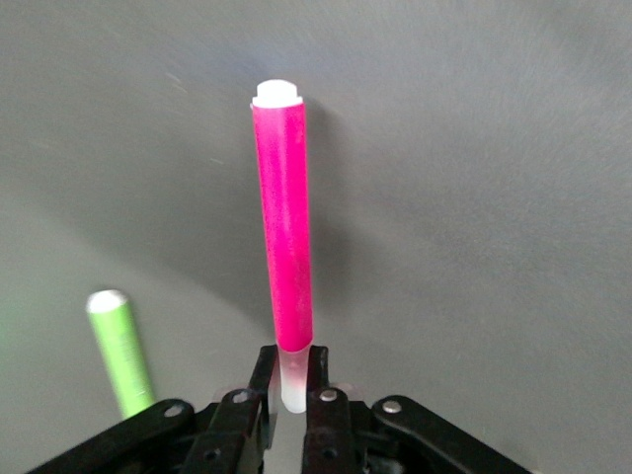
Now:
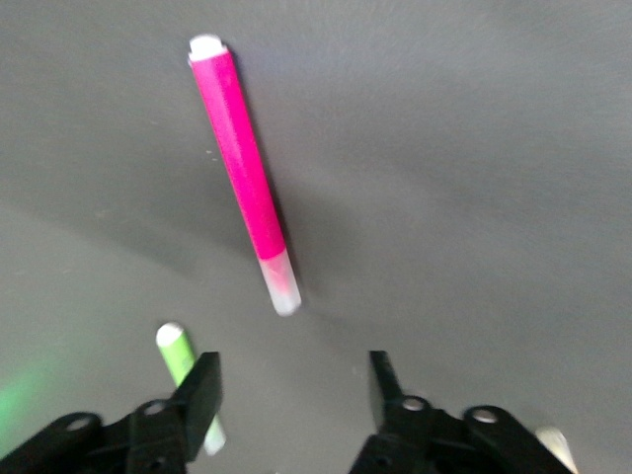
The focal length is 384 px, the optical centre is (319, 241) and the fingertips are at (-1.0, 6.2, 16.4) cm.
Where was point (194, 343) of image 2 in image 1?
[137, 316]
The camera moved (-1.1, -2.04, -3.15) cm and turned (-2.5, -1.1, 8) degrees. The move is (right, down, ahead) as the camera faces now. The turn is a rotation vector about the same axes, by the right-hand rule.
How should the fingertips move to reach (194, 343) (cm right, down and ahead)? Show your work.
In image 1: (137, 316)
Lens distortion: small
Without the rotation = (137, 316) rotated by (2.5, 1.1, -8) degrees = (158, 322)
Disparity in x = 158 − 194 = -36 px
Pixels from centre = 158 − 319 = -161 px
Depth = (focal length × move right − pixels from centre × move ahead) / disparity = (384 × (-1.1) − (-161) × (-3.15)) / (-36) = (-422.4 − 507.15) / (-36) = -929.55 / (-36) = 25.8 cm
Right of the camera = (x − centre x) × depth / focal length = (194 − 319) × 25.8 / 384 = -8.4 cm
Down from the camera = (y − centre y) × depth / focal length = (343 − 241) × 25.8 / 384 = 6.9 cm
From the fingertips = (right, down, depth) − fingertips = (-8.4, 6.9, 25.8) − (-1.0, 6.2, 16.4) = (-7.4, 0.7, 9.4) cm
Between the fingers? no
